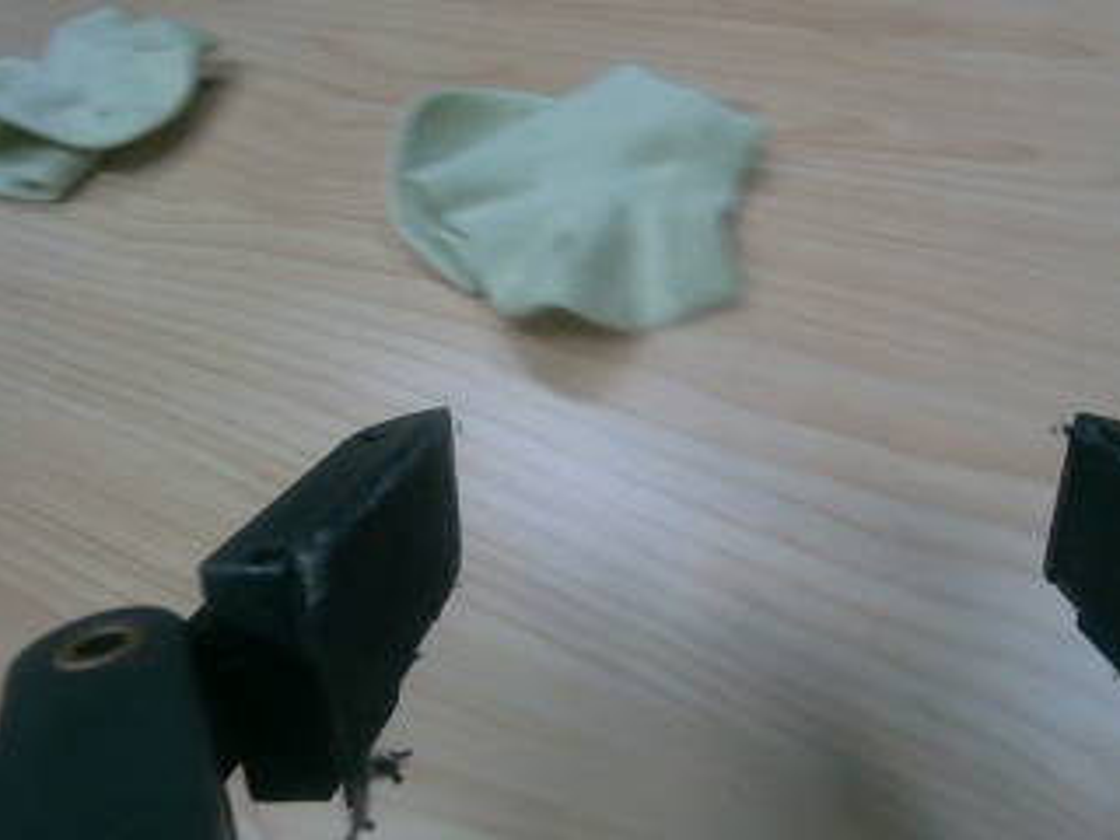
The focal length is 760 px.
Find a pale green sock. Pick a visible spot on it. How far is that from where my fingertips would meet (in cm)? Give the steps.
Where the fingertips would meet: at (737, 478), depth ~ 11.2 cm
Pale green sock: at (561, 201), depth ~ 20.4 cm
Ahead = object depth - fingertip depth = 20.4 - 11.2 = 9.2 cm
Right of the fingertips ~ -4.0 cm
Down from the fingertips ~ -6.8 cm
Total distance = sqrt(ahead**2 + right**2 + down**2) = sqrt(9.2**2 + (-4.0)**2 + (-6.8)**2) = 12.1 cm
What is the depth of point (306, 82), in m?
0.285
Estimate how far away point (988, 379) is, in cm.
17.5
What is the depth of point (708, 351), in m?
0.189
